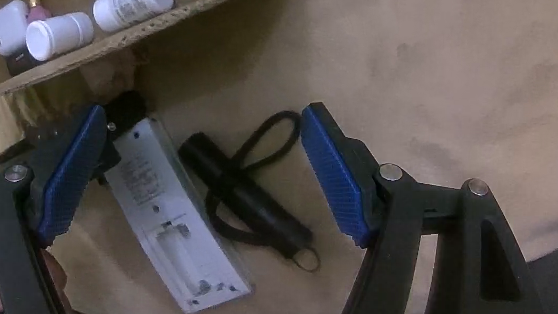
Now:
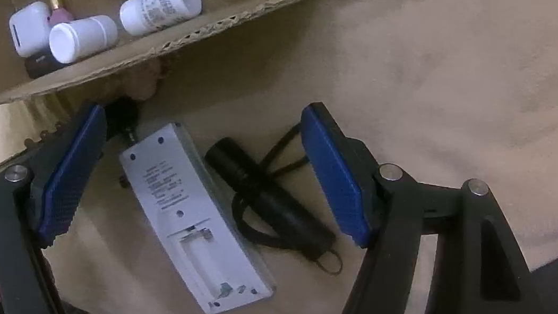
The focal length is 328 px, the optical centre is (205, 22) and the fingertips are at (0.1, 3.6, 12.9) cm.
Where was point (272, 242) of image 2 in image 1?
[247, 238]
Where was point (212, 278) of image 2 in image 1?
[189, 275]
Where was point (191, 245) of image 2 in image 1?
[168, 241]
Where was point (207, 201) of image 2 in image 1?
[182, 196]
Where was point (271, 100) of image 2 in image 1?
[244, 95]
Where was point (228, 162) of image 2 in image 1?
[201, 157]
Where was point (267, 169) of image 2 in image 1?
[240, 164]
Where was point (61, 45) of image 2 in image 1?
[36, 43]
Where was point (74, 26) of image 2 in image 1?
[49, 23]
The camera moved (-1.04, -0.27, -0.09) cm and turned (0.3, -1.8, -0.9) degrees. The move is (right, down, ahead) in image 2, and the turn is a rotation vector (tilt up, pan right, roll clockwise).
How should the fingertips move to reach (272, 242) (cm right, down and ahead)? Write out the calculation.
In image 1: (247, 238)
Lens distortion: too large to triangulate
Estimated depth ≈ 14.9 cm
Right of the camera ≈ 3.7 cm
Down from the camera ≈ 12.2 cm
Offset = (right, down, depth) - fingertips = (3.7, 12.2, 14.9) - (0.1, 3.6, 12.9) = (3.6, 8.6, 2.0) cm
If I closed now, would that point be between the fingertips? no
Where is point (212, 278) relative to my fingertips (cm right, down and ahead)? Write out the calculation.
In image 1: (189, 275)
Lens distortion: too large to triangulate
Estimated depth ≈ 14.8 cm
Right of the camera ≈ 0.4 cm
Down from the camera ≈ 14.9 cm
Offset = (right, down, depth) - fingertips = (0.4, 14.9, 14.8) - (0.1, 3.6, 12.9) = (0.3, 11.3, 1.9) cm
If I closed now, would that point be between the fingertips? no
